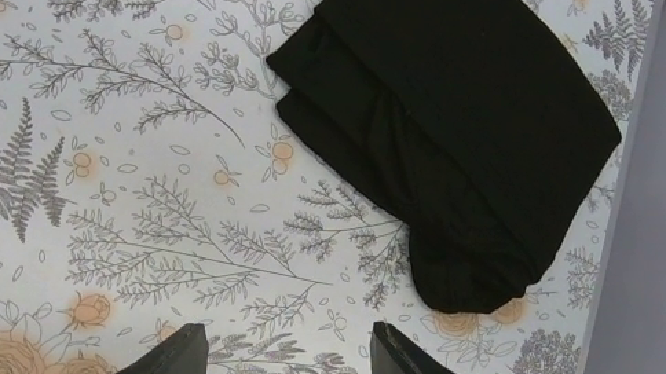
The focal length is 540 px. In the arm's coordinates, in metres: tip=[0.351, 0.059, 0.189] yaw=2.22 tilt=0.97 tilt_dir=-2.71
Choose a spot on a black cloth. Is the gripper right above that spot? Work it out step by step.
Black cloth: pixel (436, 94)
Where the gripper would land: (204, 316)
Offset right in the image ≈ 0.143 m
Offset up in the image ≈ 0.140 m
Image right, in the arm's axes = (cos(yaw), sin(yaw)) = (cos(2.22), sin(2.22)) = (-0.605, 0.797)
Image up, in the arm's axes = (-sin(yaw), cos(yaw)) = (-0.797, -0.605)
Move = offset right * image right + offset up * image up = 0.143 * (-0.605, 0.797) + 0.140 * (-0.797, -0.605) = (-0.198, 0.029) m
Goal = tip + move = (0.351, 0.059) + (-0.198, 0.029) = (0.153, 0.088) m
Distance to move = sqrt((-0.198)^2 + 0.029^2) = 0.200 m
Lined up (within 0.02 m)? 0.200 >= 0.02, so no
